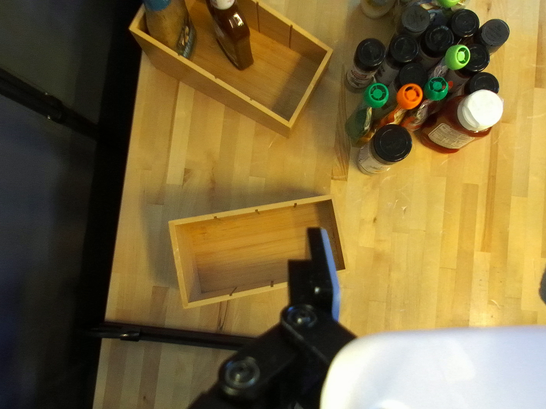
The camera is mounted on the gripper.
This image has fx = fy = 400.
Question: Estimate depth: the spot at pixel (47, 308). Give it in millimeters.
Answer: approx. 747 mm

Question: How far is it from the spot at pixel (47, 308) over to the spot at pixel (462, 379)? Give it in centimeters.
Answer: approx. 83.4 cm

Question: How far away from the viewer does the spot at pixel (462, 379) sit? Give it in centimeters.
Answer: approx. 7.0 cm

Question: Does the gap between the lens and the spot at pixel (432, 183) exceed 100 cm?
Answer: no

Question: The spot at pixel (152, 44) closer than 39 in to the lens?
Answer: yes

